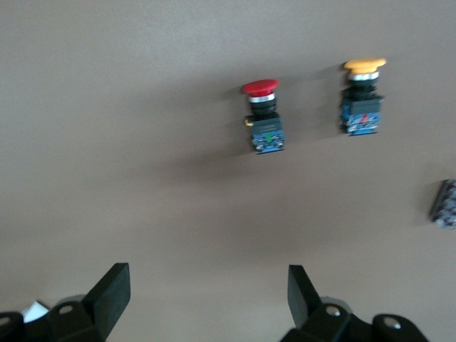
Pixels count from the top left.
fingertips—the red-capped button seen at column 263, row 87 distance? 199 mm.
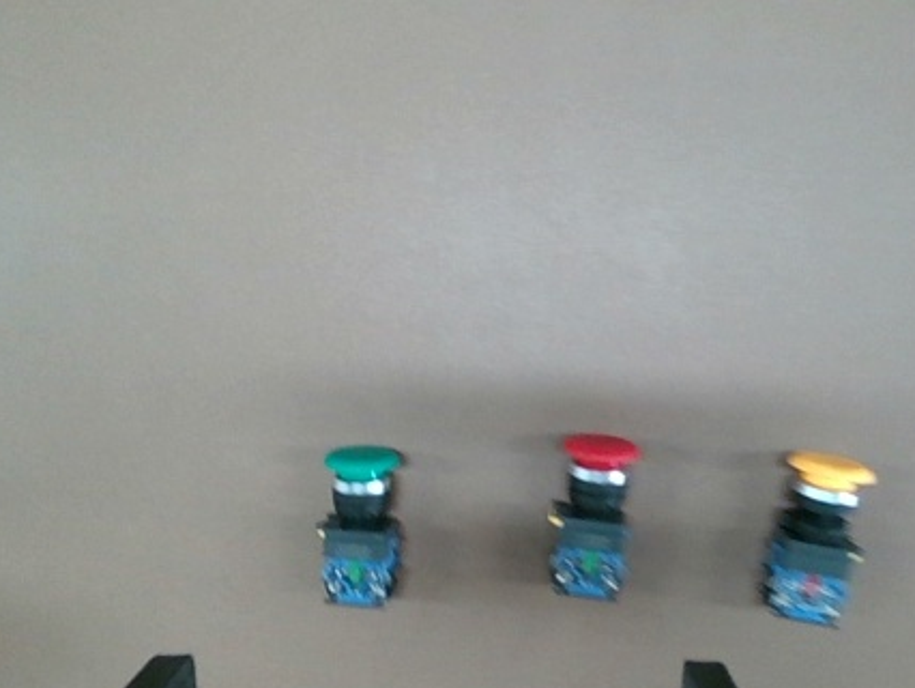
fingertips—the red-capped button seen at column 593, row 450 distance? 253 mm.
